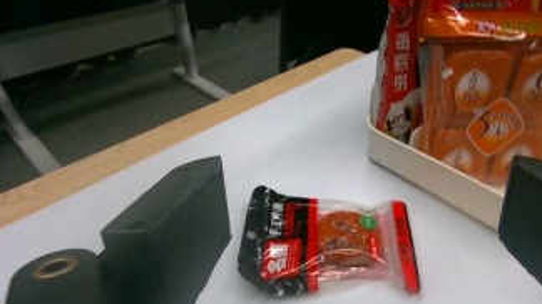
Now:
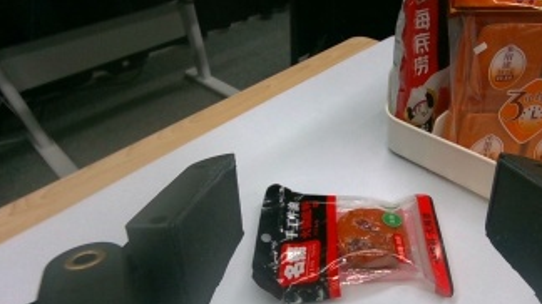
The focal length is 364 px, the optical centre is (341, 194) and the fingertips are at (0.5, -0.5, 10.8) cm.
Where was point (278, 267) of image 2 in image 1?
[262, 262]
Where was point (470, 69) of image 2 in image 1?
[439, 91]
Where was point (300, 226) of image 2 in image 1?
[283, 225]
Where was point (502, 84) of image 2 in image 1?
[468, 104]
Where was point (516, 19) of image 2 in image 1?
[479, 46]
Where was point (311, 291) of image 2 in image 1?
[292, 285]
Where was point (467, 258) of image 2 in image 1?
[434, 259]
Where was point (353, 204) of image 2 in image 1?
[333, 207]
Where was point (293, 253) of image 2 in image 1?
[276, 249]
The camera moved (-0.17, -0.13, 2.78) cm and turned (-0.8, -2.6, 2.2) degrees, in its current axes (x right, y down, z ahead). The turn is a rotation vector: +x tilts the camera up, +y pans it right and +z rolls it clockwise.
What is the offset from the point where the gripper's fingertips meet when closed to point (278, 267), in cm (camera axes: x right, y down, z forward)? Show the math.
In image 1: (262, 262)
Lens distortion: small
With the camera's turn undone = (262, 262) rotated by (0.8, 2.6, -2.2) degrees = (282, 259)
Shift in y = 259 - 267 = -8 px, too small to triangulate
Depth by eye ≈ 28.2 cm
Right of the camera = (x - centre x) × depth / focal length = (278 - 341) × 28.2 / 364 = -4.9 cm
Down from the camera = (y - centre y) × depth / focal length = (267 - 194) × 28.2 / 364 = 5.7 cm
Offset = (right, down, depth) - fingertips = (-4.9, 5.7, 28.2) - (0.5, -0.5, 10.8) = (-5.4, 6.2, 17.4) cm
Would closing now pinch that exact spot? no
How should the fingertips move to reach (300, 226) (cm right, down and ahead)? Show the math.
In image 1: (283, 225)
Lens distortion: small
With the camera's turn undone = (283, 225) rotated by (0.8, 2.6, -2.2) degrees = (301, 222)
Shift in y = 222 - 226 = -4 px, too small to triangulate
Depth by eye ≈ 31.6 cm
Right of the camera = (x - centre x) × depth / focal length = (300 - 341) × 31.6 / 364 = -3.6 cm
Down from the camera = (y - centre y) × depth / focal length = (226 - 194) × 31.6 / 364 = 2.8 cm
Offset = (right, down, depth) - fingertips = (-3.6, 2.8, 31.6) - (0.5, -0.5, 10.8) = (-4.1, 3.3, 20.8) cm
Would closing now pinch that exact spot? no
